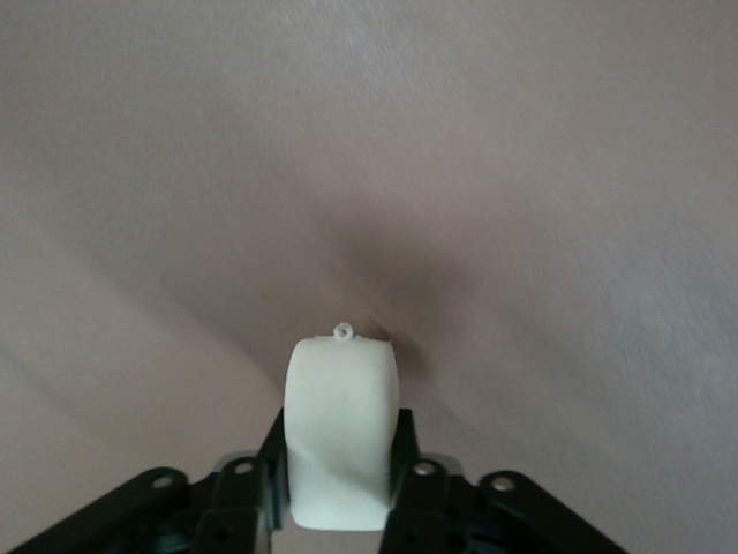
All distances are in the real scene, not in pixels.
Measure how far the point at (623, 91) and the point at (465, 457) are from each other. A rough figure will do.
Roughly 14 centimetres.
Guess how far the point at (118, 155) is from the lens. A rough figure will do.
Roughly 17 centimetres.
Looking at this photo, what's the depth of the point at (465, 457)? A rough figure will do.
Roughly 18 centimetres.
